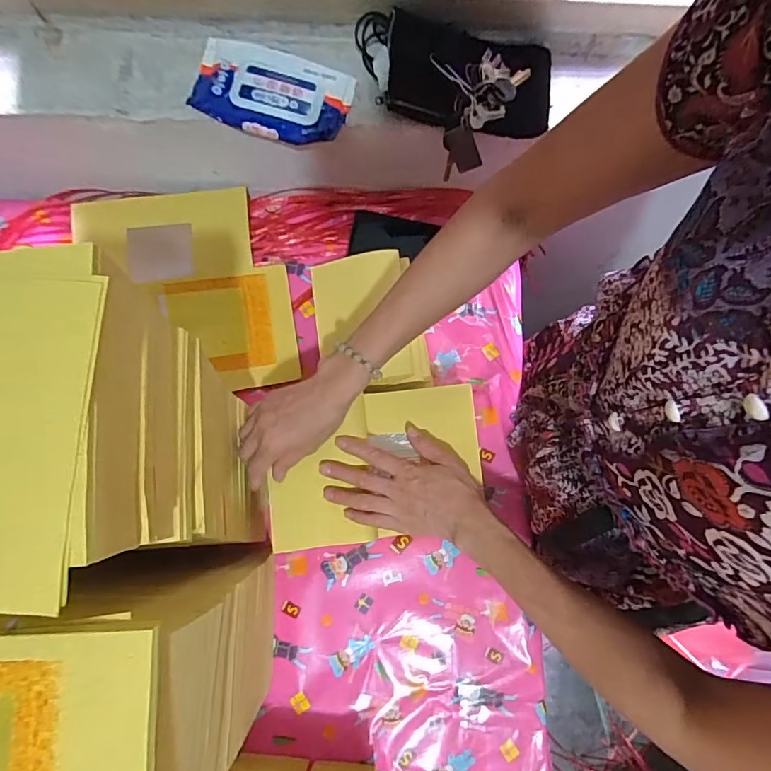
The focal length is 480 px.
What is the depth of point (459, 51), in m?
0.524
